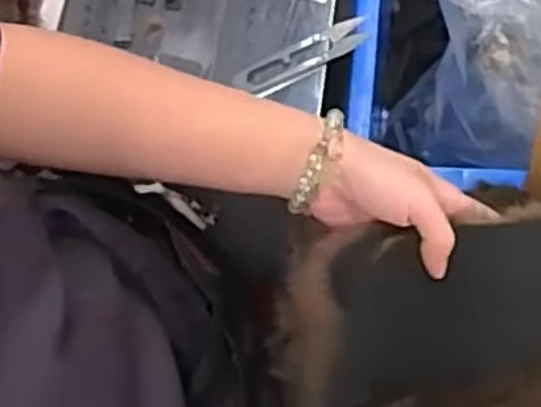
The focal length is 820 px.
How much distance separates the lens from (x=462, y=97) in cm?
68.5

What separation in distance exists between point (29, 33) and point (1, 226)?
141 mm

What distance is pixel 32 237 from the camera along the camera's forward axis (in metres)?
0.360

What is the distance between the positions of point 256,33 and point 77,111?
6.93 inches

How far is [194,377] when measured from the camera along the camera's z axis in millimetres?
528

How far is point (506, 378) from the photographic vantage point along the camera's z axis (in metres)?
0.495

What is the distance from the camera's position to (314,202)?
47.9cm

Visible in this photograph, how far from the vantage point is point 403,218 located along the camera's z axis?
0.463 m

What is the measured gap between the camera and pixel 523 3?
0.524 m

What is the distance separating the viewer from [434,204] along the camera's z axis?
1.502 ft

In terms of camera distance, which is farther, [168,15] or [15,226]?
[168,15]

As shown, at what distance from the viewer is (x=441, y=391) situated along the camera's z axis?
1.650 ft

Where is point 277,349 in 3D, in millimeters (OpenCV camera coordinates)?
(6, 106, 623)

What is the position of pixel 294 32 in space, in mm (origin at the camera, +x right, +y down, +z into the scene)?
(17, -121, 575)

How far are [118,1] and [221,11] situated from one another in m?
0.076

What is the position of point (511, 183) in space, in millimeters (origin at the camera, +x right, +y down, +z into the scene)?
(180, -15, 601)

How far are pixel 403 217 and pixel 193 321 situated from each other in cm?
16.7

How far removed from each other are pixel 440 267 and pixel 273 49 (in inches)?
8.02

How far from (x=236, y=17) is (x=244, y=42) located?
0.021 m
